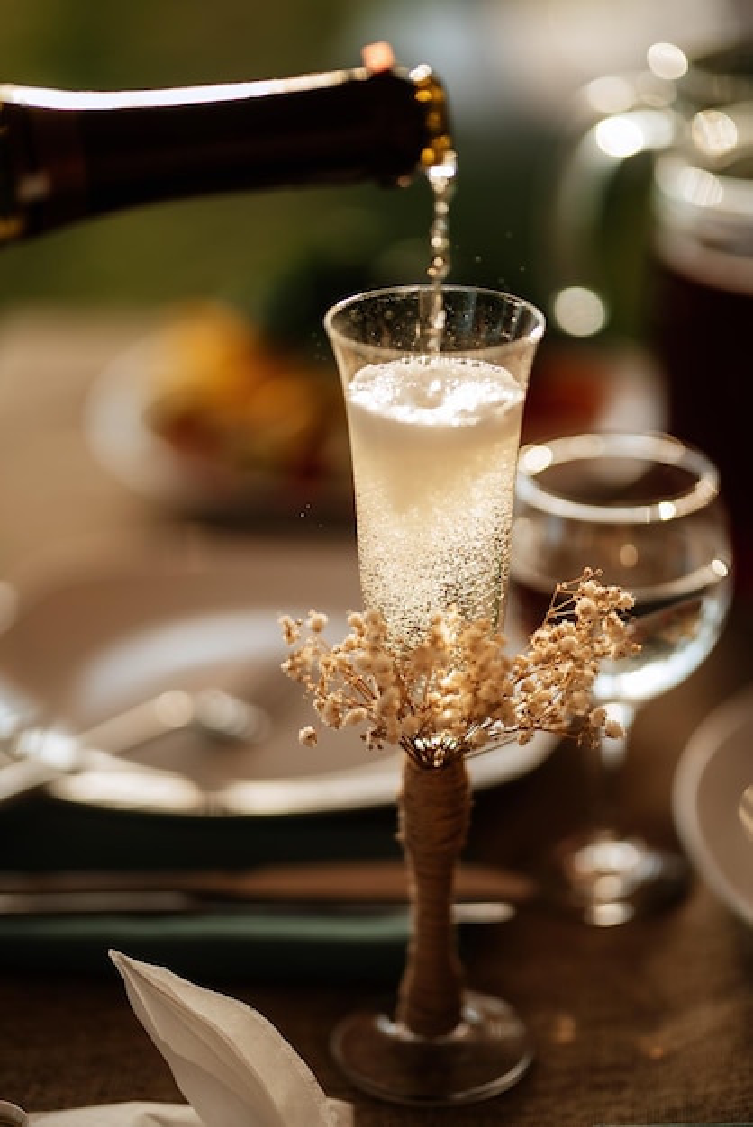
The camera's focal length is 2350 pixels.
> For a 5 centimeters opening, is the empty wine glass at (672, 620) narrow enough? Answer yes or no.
no
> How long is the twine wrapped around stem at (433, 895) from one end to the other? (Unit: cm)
around 7.2 centimeters
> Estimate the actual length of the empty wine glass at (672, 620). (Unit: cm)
around 15.2 centimeters
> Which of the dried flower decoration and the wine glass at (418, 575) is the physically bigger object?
the wine glass
